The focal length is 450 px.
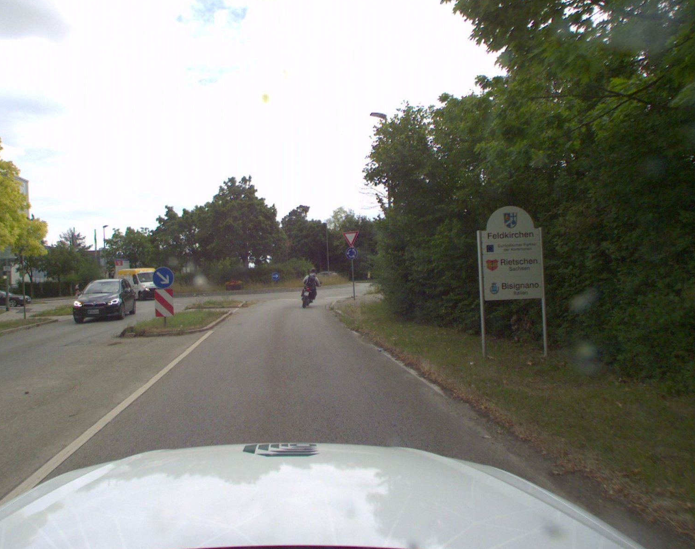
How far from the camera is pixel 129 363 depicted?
7.38m

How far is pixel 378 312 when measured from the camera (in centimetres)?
1535

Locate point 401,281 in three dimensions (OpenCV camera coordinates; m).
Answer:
(1.40, 0.20, 13.41)

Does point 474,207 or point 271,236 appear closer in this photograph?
point 474,207

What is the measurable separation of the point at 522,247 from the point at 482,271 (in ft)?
2.68

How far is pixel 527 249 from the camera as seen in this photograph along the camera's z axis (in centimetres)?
835

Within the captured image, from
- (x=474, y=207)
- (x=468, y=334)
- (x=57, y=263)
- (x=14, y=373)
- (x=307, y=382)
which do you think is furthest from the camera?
(x=57, y=263)

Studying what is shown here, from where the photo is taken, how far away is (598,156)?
6.42m

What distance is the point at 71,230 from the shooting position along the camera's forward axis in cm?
4949

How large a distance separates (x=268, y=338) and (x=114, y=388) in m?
4.96

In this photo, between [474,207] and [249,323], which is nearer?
[474,207]

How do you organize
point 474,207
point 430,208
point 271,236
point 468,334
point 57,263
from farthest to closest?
point 57,263 > point 271,236 > point 430,208 > point 474,207 > point 468,334

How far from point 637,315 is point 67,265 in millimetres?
52188

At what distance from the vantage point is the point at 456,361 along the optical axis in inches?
299

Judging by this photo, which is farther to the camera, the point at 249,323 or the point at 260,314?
the point at 260,314

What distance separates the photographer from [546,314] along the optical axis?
9236 mm

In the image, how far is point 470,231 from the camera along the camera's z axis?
10472 mm

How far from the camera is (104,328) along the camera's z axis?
13.7m

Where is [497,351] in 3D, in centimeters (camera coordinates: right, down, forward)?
(255, 135, 853)

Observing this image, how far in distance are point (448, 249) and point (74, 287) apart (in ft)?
166

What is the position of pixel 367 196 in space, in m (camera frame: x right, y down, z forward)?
(0.56, -2.76, 16.44)

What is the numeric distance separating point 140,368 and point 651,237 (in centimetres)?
775

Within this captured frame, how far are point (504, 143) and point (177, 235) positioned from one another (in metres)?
36.3
